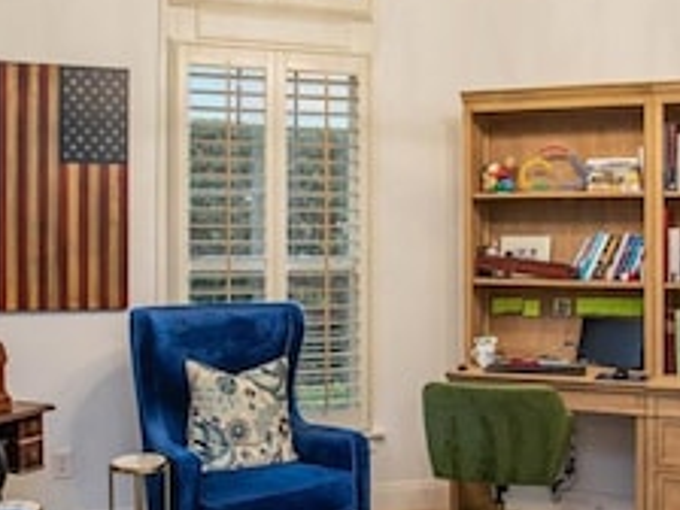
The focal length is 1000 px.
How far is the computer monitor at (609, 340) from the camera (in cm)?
460.2
